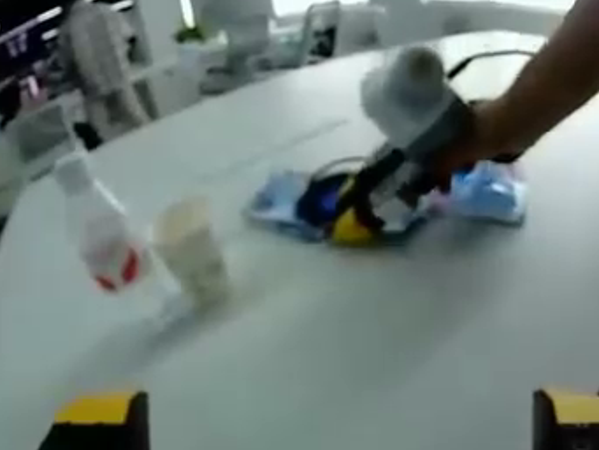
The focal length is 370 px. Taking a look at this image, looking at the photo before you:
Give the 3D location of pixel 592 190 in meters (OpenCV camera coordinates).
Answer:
(0.366, -0.048, 0.361)

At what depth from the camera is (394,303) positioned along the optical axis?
0.979ft

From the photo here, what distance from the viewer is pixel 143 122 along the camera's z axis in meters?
2.67

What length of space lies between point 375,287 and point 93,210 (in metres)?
0.24

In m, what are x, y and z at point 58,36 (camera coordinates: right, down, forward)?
(-1.744, -1.340, 1.990)

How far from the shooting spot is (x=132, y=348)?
12.23 inches

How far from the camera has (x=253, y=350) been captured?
28.7cm

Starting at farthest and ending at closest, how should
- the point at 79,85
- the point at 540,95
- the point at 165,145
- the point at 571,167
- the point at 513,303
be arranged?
1. the point at 79,85
2. the point at 165,145
3. the point at 571,167
4. the point at 513,303
5. the point at 540,95

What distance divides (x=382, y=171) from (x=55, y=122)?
2.39m

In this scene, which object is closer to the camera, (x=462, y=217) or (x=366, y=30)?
(x=462, y=217)

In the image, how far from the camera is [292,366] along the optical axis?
10.50 inches

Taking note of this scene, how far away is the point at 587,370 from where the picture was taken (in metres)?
0.19

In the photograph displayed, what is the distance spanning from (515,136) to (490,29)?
260.1 centimetres

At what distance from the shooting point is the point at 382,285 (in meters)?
0.32

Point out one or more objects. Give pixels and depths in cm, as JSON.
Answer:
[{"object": "white table", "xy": [338, 405], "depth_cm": 23.2}]

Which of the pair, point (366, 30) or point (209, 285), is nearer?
point (209, 285)

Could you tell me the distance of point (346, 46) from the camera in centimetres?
232.6

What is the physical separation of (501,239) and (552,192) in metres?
0.13
